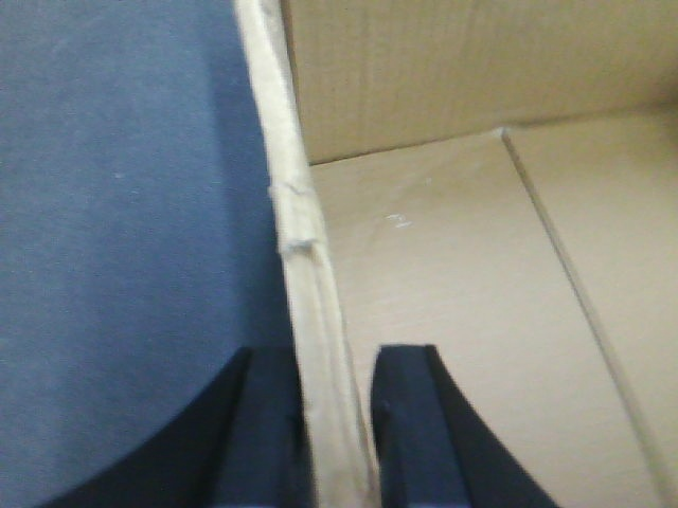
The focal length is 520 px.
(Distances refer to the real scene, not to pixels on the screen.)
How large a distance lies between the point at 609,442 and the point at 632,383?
0.113 feet

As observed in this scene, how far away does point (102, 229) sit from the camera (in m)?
0.35

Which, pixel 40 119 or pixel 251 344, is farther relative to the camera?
pixel 40 119

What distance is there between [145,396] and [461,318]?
7.18 inches

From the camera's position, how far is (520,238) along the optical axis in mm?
316

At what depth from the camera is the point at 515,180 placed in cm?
33.6

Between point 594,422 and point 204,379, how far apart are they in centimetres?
20.7

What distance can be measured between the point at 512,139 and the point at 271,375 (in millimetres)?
303

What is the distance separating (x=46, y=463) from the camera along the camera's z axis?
28.3cm

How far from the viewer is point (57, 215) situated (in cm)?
35.4

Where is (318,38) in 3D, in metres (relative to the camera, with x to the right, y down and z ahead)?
(-0.004, -0.091, 0.247)

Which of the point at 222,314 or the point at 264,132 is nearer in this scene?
the point at 264,132

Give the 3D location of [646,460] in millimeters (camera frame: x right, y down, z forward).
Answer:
(156, 112, 256)

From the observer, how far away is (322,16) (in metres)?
0.24

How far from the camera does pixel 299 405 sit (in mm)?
85

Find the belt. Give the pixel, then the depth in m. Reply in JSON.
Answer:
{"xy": [118, 212], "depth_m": 0.355}

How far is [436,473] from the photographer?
6.8cm
